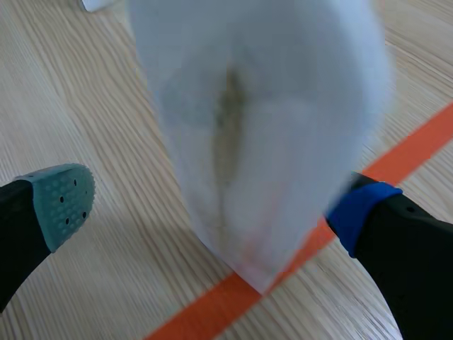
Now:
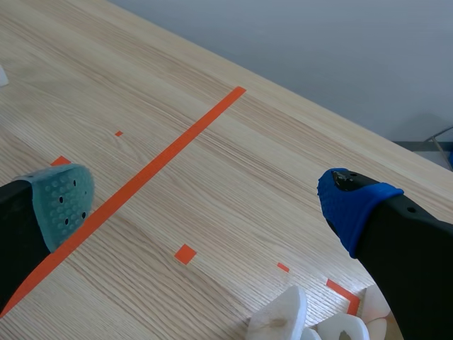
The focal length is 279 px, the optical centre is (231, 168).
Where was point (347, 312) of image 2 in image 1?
out of view
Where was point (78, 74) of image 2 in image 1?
out of view
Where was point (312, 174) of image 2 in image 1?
out of view
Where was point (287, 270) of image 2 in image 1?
out of view
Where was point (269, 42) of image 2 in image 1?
out of view
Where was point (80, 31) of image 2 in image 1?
out of view
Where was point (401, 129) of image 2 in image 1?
out of view
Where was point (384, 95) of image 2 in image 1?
out of view
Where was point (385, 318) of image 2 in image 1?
out of view
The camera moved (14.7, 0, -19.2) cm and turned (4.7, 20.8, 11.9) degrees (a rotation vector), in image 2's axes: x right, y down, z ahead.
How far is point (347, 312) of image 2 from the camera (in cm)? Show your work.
Same point in image 1: out of view, so can't triangulate
Estimated depth ≈ 32.2 cm
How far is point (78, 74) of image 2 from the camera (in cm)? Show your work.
Same point in image 1: out of view, so can't triangulate
Estimated depth ≈ 48.6 cm
